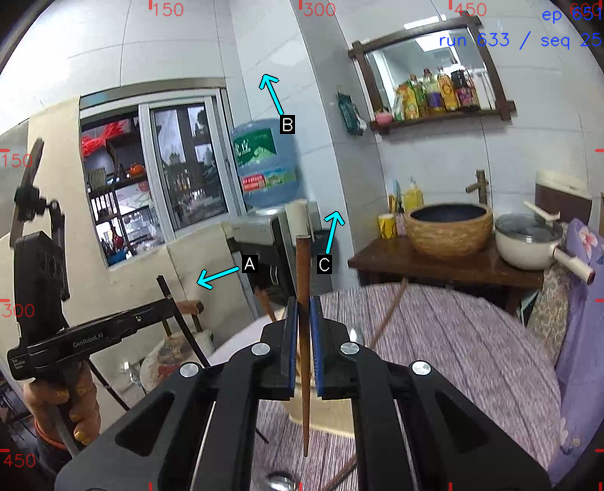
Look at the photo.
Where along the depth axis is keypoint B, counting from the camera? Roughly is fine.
Close to 968 millimetres.
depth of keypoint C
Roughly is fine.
1004 millimetres, roughly.
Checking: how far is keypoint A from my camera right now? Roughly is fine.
It's roughly 1014 millimetres from the lens.
